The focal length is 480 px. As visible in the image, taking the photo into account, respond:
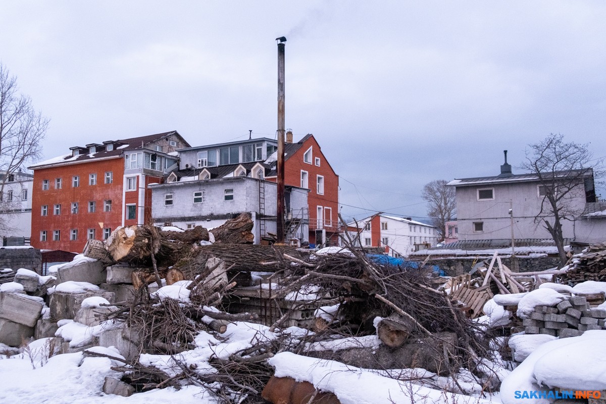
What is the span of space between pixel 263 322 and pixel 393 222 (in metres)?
59.5

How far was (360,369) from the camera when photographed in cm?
557

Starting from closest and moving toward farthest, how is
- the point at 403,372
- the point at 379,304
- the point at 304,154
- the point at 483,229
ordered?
the point at 403,372, the point at 379,304, the point at 483,229, the point at 304,154

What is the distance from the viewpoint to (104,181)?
41906 mm

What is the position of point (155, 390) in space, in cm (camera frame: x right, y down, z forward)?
(-209, 267, 679)

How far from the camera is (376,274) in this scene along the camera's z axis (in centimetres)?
670

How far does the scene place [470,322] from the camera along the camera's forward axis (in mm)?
6988

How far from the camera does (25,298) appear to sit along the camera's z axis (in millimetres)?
10703

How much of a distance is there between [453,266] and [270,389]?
23.4 meters

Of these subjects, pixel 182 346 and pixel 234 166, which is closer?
pixel 182 346

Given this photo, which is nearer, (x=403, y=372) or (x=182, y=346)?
(x=403, y=372)

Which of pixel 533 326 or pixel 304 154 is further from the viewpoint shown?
pixel 304 154

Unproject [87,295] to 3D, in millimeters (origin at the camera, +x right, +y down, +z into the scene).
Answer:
(-4626, 2001, 10258)

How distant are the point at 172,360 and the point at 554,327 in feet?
18.9

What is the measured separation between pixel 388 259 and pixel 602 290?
12.4 feet

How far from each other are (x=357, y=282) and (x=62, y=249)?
139 feet

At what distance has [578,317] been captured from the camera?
280 inches

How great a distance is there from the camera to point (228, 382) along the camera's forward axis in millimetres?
6477

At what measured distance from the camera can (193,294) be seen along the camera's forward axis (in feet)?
28.5

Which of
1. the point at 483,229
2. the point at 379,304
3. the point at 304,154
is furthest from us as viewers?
the point at 304,154

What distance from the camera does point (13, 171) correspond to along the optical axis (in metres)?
31.6

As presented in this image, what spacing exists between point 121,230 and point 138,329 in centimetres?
314

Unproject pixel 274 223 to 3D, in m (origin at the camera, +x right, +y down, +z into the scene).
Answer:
(-2.06, 1.59, 34.47)
